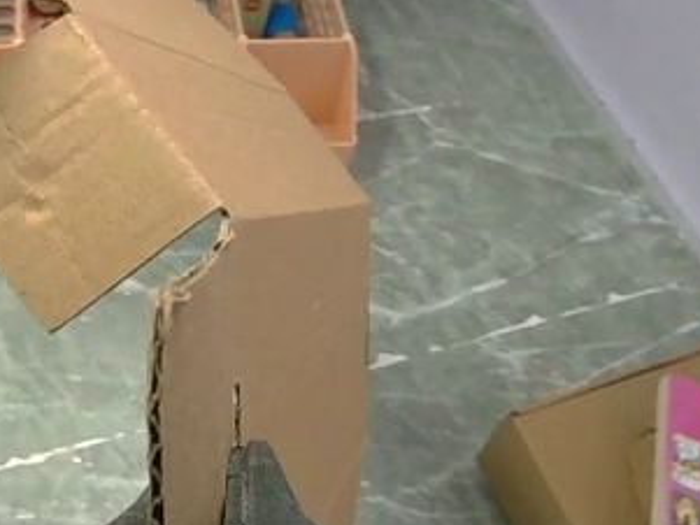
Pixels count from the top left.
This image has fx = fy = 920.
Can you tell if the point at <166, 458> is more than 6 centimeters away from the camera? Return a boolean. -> true
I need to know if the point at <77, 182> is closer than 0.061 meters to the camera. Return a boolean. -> false
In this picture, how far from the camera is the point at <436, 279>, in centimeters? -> I'd estimate 69.6 centimeters.
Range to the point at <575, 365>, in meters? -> The depth is 0.674 meters.
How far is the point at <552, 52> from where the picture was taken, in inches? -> I'd estimate 34.7 inches.
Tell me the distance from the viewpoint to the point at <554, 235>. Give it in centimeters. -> Somewhere near 74.5 centimeters.
